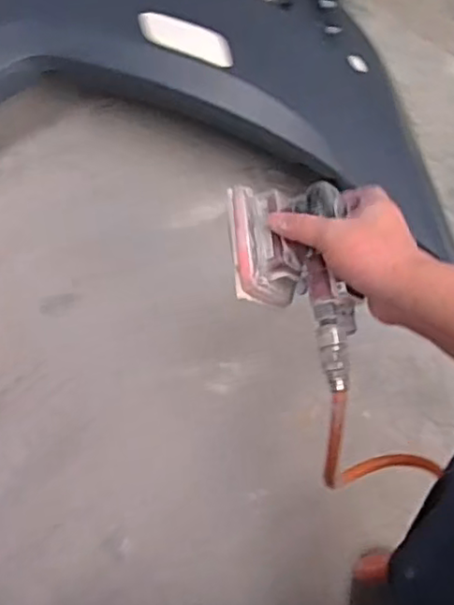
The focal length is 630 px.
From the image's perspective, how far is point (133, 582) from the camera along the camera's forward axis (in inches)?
25.96

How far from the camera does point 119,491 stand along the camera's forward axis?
0.69 meters

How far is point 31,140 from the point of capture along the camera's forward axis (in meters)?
0.90

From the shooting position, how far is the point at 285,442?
72.4cm

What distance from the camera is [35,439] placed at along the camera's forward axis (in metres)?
0.70

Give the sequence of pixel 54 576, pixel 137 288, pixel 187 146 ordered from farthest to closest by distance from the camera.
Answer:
pixel 187 146 > pixel 137 288 > pixel 54 576

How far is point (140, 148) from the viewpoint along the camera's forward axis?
90.4 centimetres

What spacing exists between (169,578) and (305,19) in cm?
77.7

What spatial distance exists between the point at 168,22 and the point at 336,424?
553 mm

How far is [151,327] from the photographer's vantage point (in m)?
0.79

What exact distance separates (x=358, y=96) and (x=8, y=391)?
59.5 cm

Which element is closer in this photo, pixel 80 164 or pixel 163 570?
pixel 163 570

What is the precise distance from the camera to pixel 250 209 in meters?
0.54

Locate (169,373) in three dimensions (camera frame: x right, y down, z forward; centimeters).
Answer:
(-6.9, 8.5, 76.4)

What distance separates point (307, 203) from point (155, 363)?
339 millimetres

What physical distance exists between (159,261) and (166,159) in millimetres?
165

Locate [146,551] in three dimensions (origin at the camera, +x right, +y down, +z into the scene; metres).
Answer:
(-0.085, 0.262, 0.672)

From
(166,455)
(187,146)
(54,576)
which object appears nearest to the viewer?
(54,576)

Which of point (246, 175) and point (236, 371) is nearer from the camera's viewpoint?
point (236, 371)

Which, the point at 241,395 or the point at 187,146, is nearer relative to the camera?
the point at 241,395

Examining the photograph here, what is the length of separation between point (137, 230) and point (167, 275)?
0.258 feet

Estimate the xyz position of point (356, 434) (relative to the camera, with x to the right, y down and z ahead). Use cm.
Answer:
(15.3, 15.6, 76.3)

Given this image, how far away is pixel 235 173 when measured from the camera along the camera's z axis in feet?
2.91
